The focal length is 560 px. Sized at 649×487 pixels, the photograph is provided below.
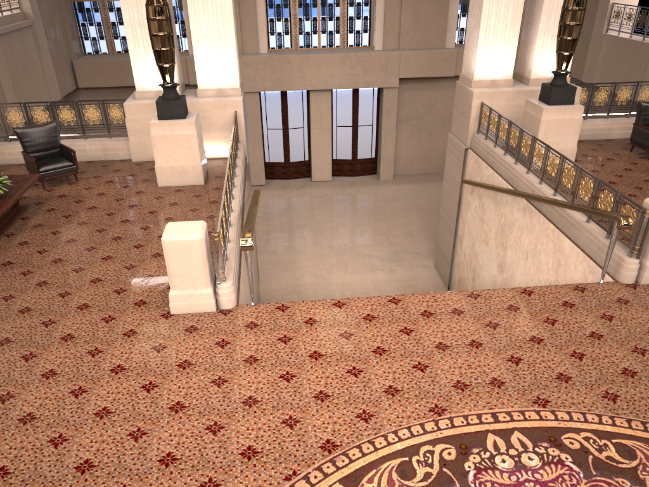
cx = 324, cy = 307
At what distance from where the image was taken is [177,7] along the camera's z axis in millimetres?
15110

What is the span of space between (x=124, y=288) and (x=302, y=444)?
9.86 feet

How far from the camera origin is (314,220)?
14.8 m

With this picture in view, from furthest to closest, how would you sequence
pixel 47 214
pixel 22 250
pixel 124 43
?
pixel 124 43, pixel 47 214, pixel 22 250

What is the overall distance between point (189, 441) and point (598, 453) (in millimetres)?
2915

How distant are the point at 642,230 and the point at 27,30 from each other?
13.2m

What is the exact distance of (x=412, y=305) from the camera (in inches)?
220

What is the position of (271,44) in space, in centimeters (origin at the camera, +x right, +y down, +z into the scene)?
(-150, -747, 1583)

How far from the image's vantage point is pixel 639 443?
4001 millimetres

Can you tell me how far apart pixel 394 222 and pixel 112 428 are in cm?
1142

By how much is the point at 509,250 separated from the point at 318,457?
5828mm

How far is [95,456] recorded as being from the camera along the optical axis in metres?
3.95

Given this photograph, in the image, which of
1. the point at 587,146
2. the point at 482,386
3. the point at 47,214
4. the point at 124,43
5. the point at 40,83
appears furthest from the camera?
the point at 124,43

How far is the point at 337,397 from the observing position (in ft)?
14.6

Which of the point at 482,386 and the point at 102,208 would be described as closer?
the point at 482,386

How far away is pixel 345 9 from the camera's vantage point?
15.5 metres

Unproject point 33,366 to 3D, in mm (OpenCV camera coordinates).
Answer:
(-2514, 512, 4830)

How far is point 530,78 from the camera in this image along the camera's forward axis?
983 centimetres

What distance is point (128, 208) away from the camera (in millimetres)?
7833

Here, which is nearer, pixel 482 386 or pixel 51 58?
pixel 482 386

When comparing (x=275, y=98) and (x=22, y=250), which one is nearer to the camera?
(x=22, y=250)

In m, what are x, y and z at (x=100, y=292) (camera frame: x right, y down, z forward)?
(-2.36, -0.16, 5.89)

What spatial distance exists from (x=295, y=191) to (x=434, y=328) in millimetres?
12107
